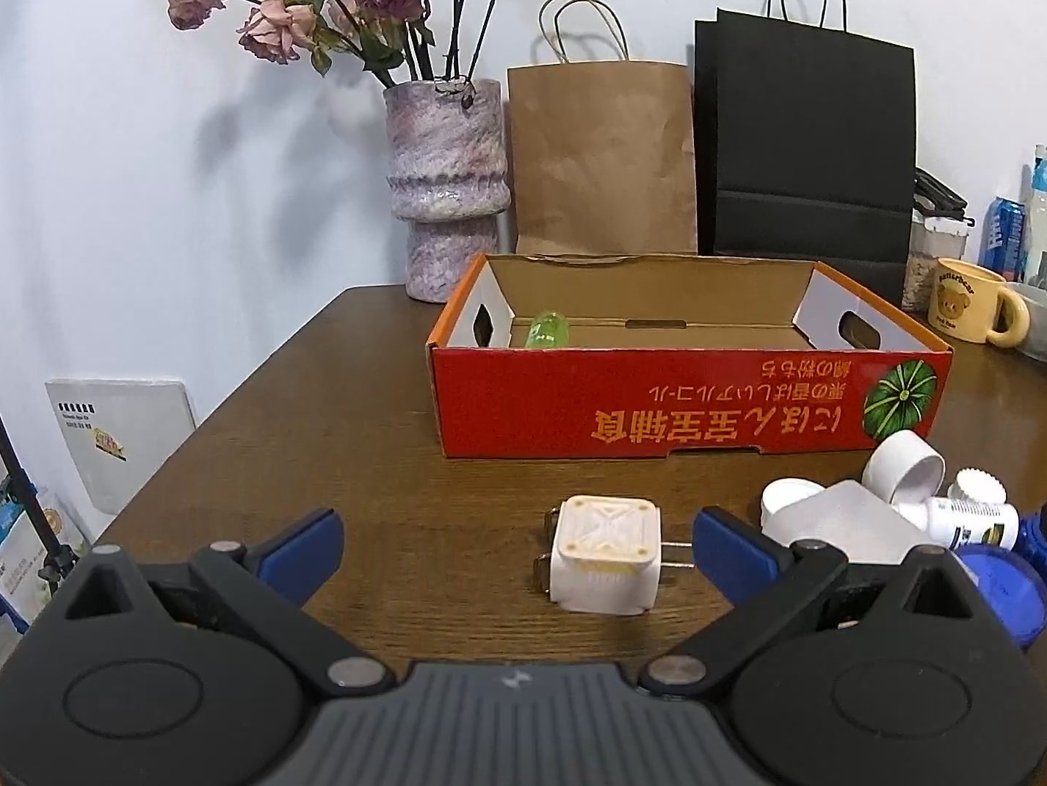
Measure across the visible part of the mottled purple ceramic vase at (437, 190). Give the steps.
Physical size ≈ 12.1 cm
Edges: (392, 194), (506, 185)
Size in pixels = √((506 - 392)² + (194 - 185)²) = 114 px
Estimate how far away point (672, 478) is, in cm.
29.3
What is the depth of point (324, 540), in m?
0.13
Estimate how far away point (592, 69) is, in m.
0.53
